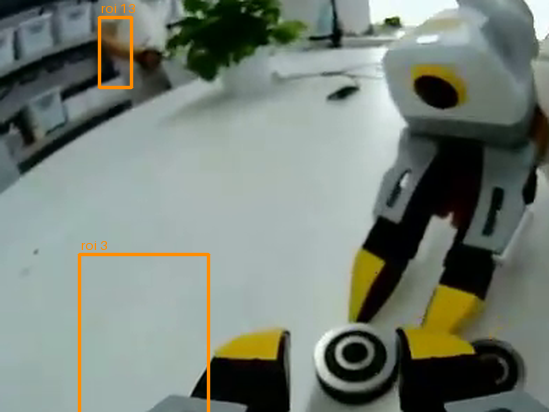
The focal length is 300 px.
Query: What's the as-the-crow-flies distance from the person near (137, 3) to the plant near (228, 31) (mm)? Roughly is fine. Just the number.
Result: 1034
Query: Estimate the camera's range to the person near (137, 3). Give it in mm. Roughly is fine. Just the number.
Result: 1159
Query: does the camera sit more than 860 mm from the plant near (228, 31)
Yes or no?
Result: no
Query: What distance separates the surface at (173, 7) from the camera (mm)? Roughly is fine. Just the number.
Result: 2224
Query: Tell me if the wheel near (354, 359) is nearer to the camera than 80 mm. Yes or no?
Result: no
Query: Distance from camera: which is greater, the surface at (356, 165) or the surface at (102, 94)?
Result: surface at (102, 94)
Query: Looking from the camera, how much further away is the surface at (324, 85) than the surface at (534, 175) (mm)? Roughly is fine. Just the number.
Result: 607
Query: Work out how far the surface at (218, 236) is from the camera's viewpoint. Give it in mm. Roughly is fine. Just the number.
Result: 264
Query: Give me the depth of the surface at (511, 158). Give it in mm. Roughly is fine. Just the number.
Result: 114
